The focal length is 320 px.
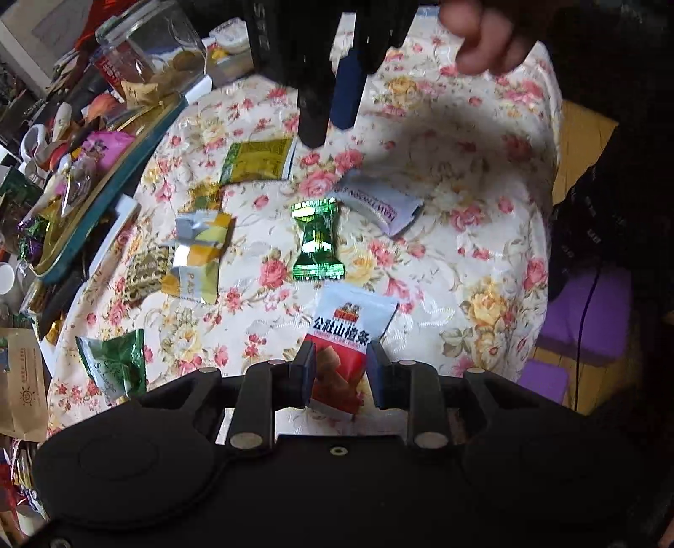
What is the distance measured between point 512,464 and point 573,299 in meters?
0.342

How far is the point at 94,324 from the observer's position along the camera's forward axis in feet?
0.837

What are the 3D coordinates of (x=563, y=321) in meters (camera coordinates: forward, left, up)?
(0.303, -0.265, -0.056)

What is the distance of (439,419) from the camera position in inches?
2.68

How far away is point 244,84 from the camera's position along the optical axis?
334 millimetres

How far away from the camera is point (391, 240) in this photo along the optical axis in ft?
0.681

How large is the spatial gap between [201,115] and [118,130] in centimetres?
12.4

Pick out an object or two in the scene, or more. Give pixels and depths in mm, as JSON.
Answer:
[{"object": "green candy", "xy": [317, 241], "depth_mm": 206}, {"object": "red hawthorn packet", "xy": [350, 337], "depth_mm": 182}]

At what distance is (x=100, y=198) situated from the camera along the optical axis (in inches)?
10.56

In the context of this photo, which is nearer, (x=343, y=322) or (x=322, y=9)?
(x=322, y=9)

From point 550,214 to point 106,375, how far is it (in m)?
0.377

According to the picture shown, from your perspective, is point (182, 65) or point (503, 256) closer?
point (503, 256)

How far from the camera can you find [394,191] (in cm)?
21.2

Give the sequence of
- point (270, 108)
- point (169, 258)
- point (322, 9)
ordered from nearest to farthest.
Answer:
point (322, 9) < point (169, 258) < point (270, 108)

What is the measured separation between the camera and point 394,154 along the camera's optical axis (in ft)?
0.769

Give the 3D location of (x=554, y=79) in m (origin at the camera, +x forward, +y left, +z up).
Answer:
(0.252, -0.253, 0.231)

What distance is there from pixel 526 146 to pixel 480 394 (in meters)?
0.223

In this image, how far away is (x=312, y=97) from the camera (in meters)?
0.121
